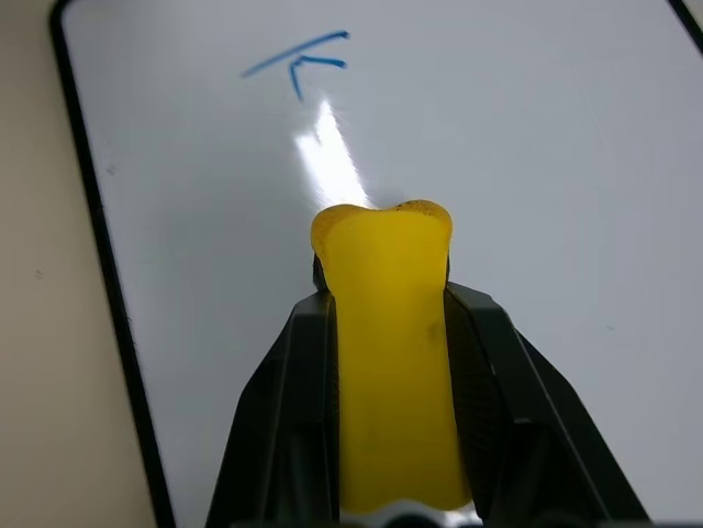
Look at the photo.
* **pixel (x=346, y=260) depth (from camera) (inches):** 3.7
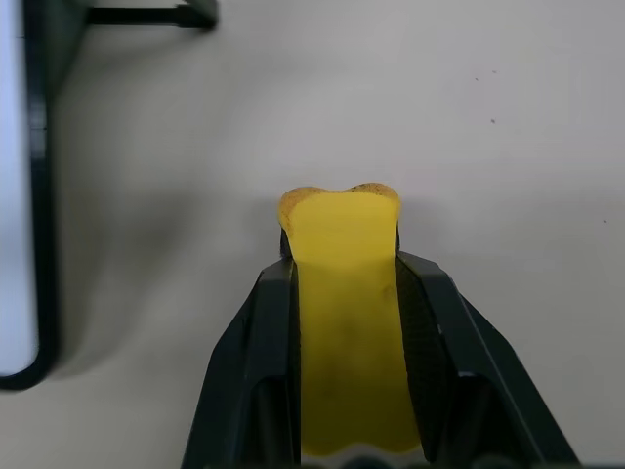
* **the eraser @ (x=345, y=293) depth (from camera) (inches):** 3.6
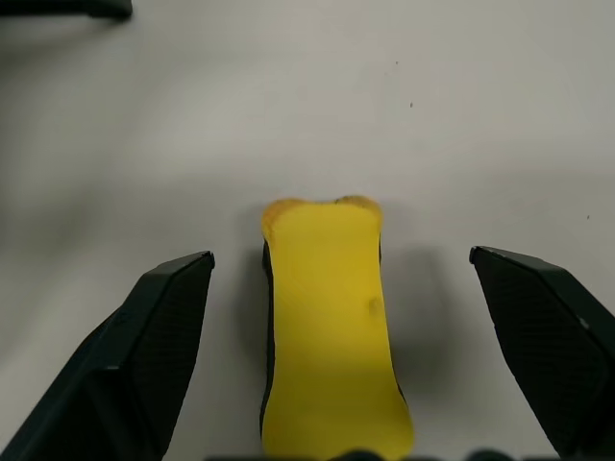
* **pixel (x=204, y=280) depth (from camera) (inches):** 3.6
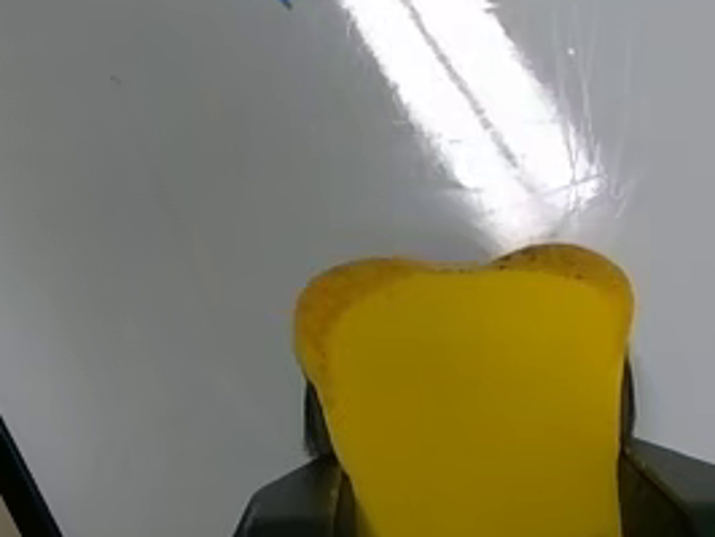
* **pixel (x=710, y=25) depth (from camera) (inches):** 6.1
